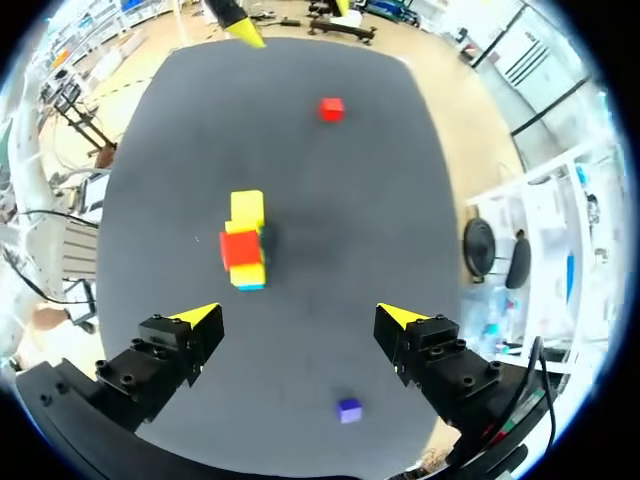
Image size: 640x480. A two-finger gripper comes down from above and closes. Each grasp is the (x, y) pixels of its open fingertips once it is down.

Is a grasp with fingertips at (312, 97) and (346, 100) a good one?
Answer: No

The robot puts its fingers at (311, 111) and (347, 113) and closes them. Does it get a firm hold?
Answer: Yes

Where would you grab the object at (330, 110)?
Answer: [[315, 112], [343, 113]]

